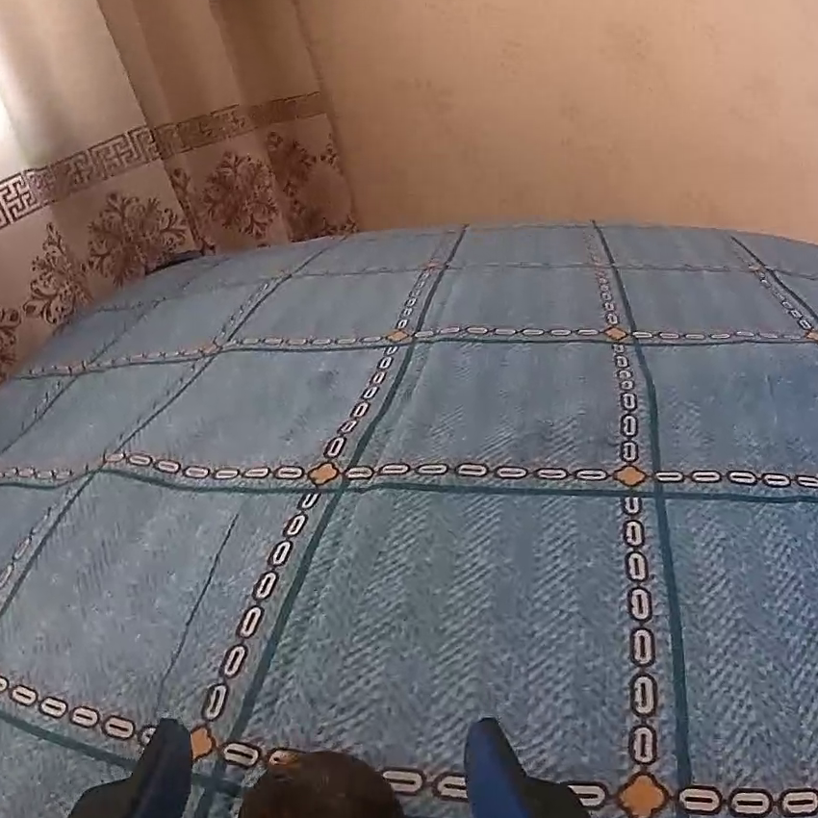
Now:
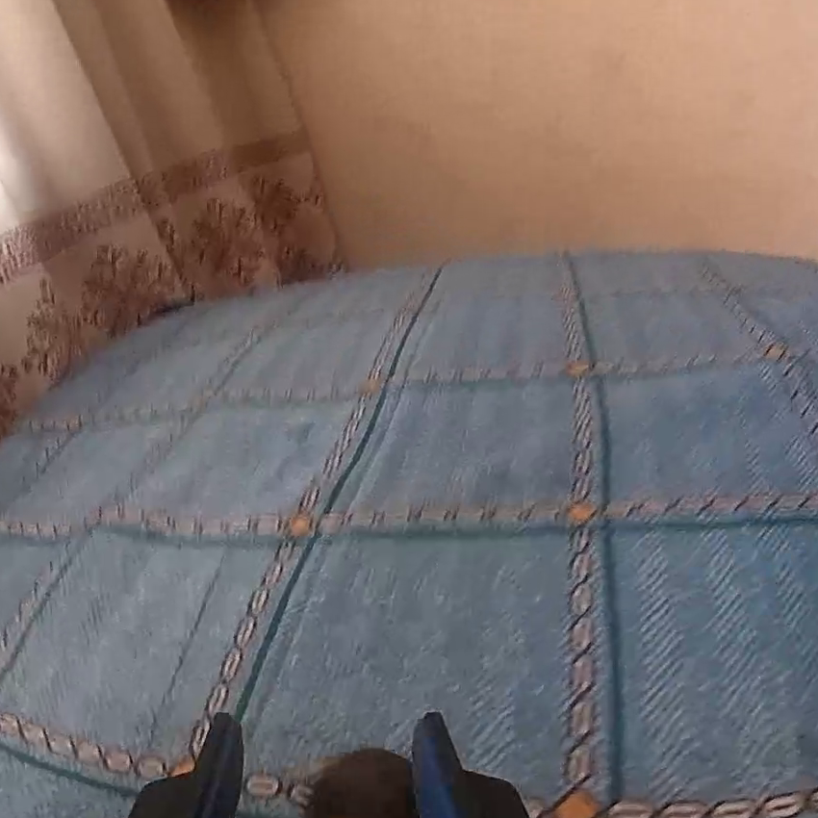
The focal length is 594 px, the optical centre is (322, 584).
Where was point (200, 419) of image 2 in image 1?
[214, 364]
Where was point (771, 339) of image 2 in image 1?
[810, 321]
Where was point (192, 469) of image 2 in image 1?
[205, 414]
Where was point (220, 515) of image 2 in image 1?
[237, 462]
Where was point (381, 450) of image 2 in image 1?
[412, 402]
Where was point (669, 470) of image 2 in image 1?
[718, 440]
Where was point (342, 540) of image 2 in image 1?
[372, 493]
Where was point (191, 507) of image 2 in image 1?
[204, 453]
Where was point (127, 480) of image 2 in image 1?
[133, 424]
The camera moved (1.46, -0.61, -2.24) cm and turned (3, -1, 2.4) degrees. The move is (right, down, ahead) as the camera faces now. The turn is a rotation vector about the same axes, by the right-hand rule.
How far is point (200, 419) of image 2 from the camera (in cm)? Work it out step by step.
In image 1: (214, 364)
Lens distortion: too large to triangulate
Depth by eye ≈ 38.0 cm
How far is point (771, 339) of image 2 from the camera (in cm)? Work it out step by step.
In image 1: (810, 321)
Lens distortion: too large to triangulate
Depth by eye ≈ 26.5 cm
